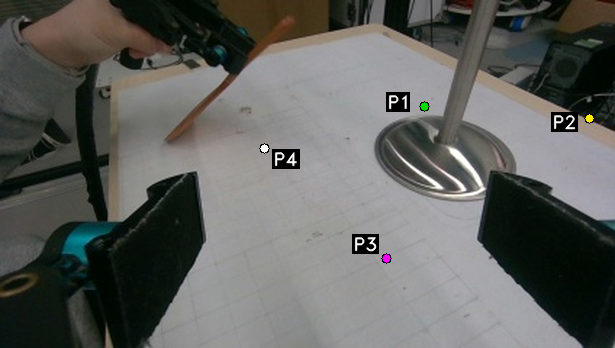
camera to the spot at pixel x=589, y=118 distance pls Approx. 141.3cm.
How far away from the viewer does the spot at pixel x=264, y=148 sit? Approx. 37.8cm.
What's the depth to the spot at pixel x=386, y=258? Approx. 25.7cm.
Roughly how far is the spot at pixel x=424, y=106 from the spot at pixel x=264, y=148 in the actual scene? Approx. 22.6cm.
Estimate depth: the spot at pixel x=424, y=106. Approx. 43.0cm.
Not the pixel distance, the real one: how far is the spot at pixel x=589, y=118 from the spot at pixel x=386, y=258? Approx. 170.3cm.
